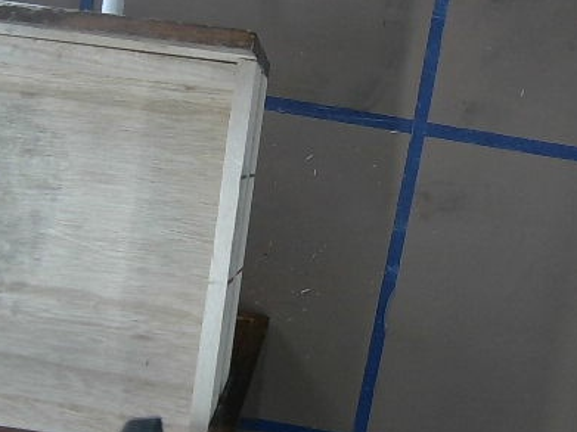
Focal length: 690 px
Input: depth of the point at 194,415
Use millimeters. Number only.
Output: 335
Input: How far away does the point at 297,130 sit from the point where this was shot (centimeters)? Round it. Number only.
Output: 48
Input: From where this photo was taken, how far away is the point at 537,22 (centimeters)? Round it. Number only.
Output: 46
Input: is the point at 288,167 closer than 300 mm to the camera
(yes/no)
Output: no
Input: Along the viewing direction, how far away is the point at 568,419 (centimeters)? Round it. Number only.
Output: 51
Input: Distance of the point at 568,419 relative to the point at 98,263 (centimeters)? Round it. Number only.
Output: 36
